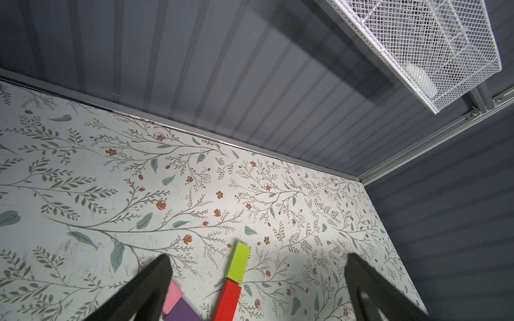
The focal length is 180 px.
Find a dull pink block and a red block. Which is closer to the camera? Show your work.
Dull pink block: at (174, 295), depth ~ 25.4 cm
Red block: at (231, 290), depth ~ 29.7 cm
Compare the depths: 25.4 < 29.7
Closer: dull pink block
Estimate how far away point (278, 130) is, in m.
0.554
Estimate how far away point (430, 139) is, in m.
0.698
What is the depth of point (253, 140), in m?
0.576
